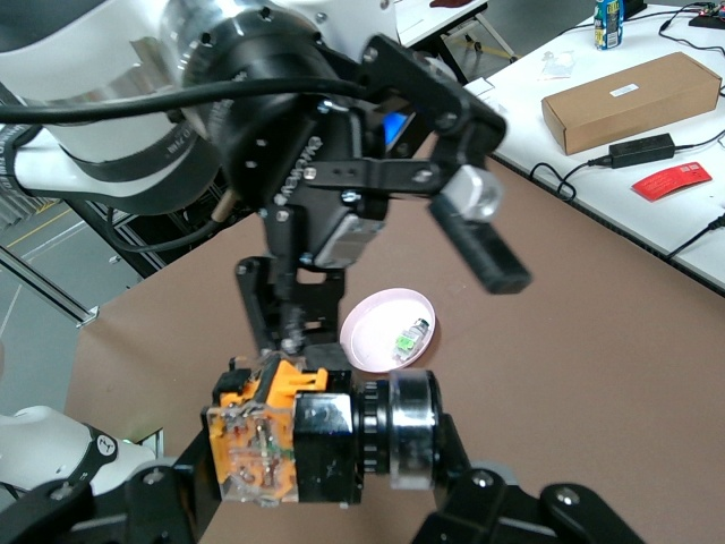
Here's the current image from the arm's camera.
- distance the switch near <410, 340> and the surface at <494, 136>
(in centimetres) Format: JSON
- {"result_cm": 61.3}
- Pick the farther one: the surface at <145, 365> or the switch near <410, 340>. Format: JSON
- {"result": "surface at <145, 365>"}
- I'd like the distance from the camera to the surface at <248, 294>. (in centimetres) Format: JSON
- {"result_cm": 25.5}
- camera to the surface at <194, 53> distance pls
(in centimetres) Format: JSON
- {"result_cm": 20.3}
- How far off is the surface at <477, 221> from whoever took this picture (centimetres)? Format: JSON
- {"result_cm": 17.3}
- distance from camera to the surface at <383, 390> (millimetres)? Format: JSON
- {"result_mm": 135}
